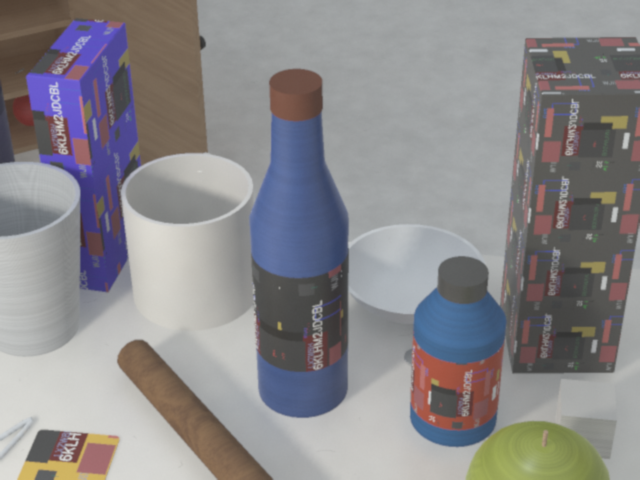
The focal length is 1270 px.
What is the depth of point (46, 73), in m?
0.835
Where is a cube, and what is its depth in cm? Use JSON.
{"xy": [589, 412], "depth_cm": 77.7}
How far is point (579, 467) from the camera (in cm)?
68.9
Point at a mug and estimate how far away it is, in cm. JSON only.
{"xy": [192, 256], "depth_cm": 85.7}
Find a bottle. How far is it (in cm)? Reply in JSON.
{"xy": [457, 356], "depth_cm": 75.6}
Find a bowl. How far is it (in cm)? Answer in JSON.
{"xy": [400, 267], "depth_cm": 94.2}
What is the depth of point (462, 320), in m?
0.751
